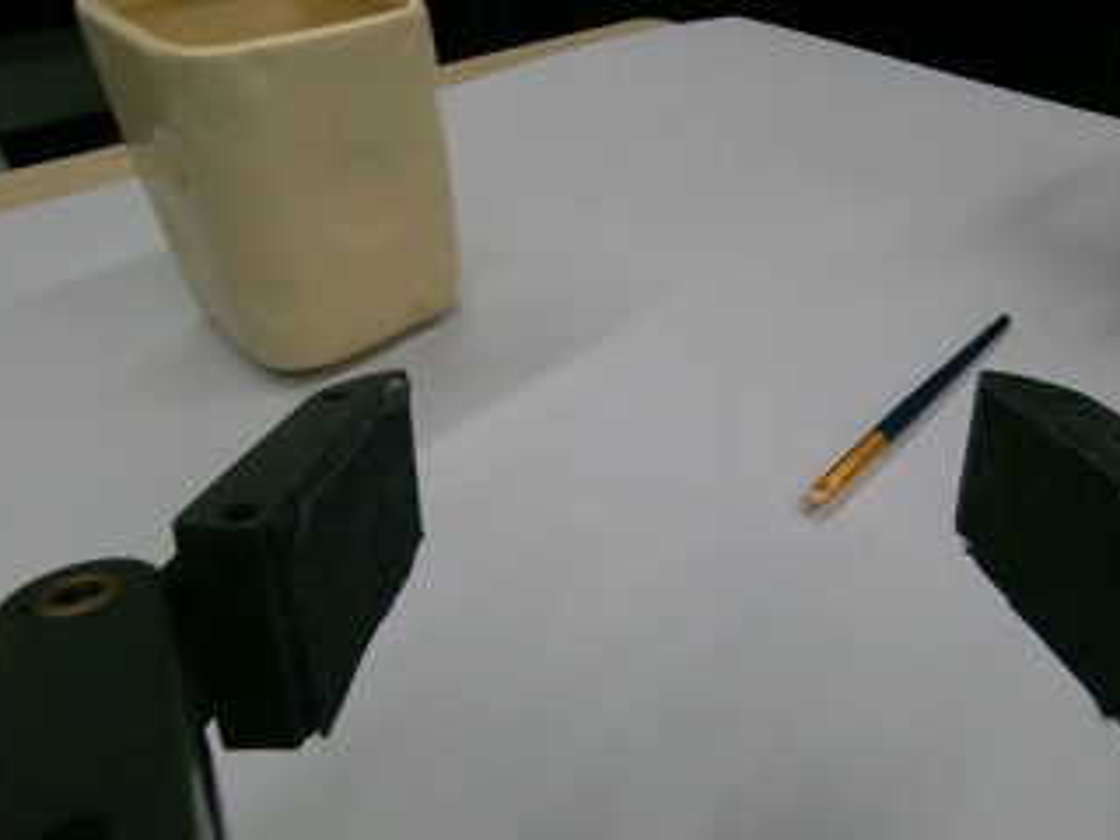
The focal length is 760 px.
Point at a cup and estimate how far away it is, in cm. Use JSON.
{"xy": [292, 166], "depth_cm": 21.8}
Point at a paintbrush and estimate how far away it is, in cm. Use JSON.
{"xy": [908, 411], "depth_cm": 26.3}
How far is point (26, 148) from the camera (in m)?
1.429
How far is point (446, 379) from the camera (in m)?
0.273
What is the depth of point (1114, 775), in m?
0.178
